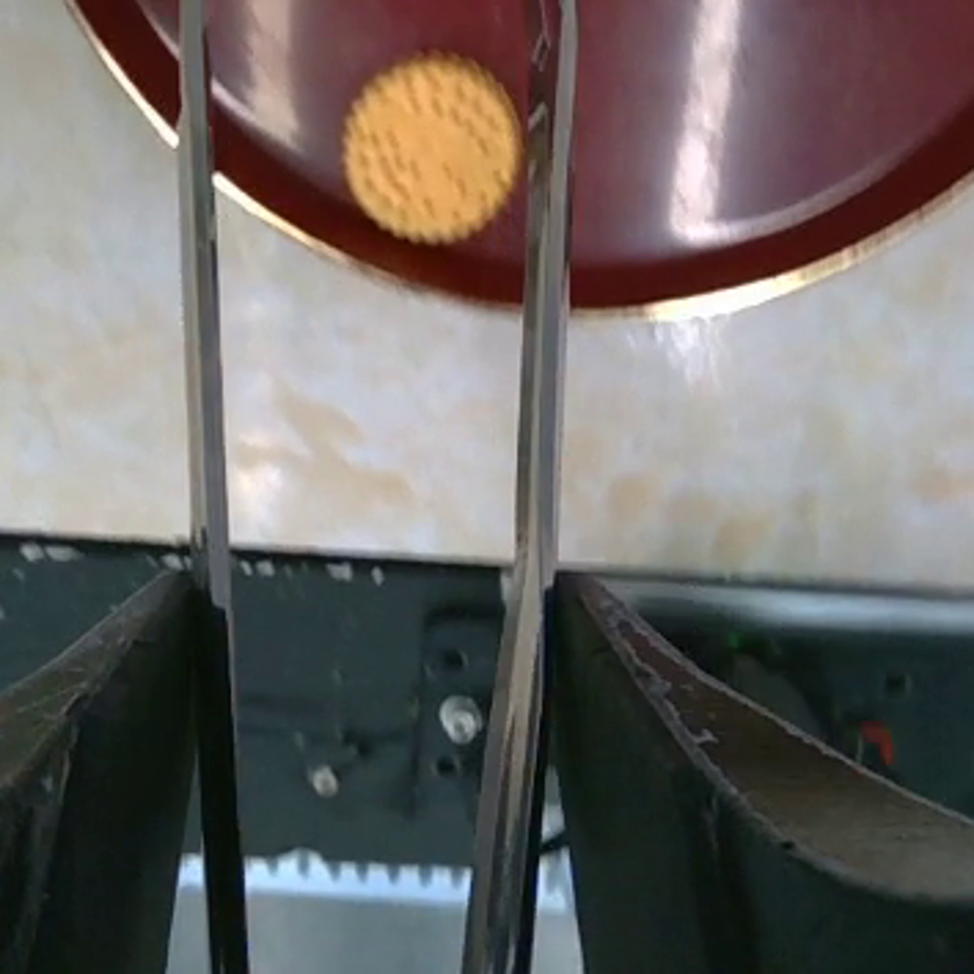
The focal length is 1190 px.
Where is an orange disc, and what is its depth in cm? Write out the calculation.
Location: (430, 147)
Opposite edges: (431, 53), (431, 243)
Size in pixels = 243 - 53 = 190 px
Physical size ≈ 5.0 cm
Distance from the camera = focal length × physical size / size in pixels = 1190 × 5.0 / 190 = 31.3 cm
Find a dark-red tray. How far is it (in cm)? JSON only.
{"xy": [892, 28], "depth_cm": 31.7}
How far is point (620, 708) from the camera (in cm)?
10.4
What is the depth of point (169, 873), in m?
0.122
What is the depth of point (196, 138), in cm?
31.7
